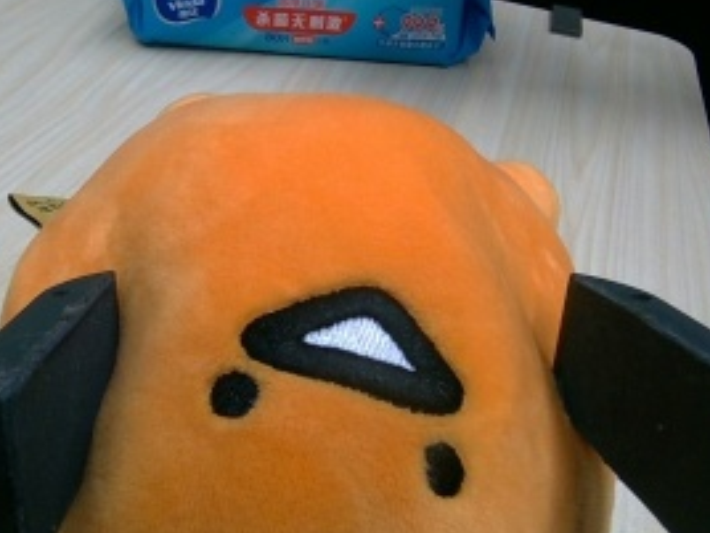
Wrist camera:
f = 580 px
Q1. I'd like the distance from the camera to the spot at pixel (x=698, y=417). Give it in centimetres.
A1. 7.2 cm.

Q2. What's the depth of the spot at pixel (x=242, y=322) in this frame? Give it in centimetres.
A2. 8.1 cm.

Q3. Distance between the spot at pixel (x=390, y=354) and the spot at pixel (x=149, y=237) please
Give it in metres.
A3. 0.041 m.

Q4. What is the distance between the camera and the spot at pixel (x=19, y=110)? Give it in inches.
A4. 10.3 in.

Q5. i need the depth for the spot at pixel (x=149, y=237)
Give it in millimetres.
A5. 87 mm.

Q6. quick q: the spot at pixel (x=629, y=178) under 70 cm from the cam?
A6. Yes.

